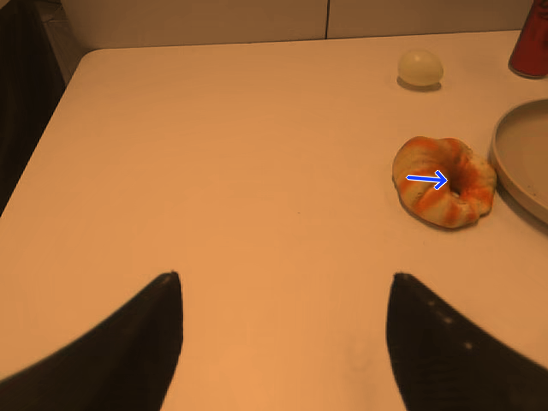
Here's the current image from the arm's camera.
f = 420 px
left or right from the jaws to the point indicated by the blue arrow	right
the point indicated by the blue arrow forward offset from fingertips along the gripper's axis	30.5 centimeters
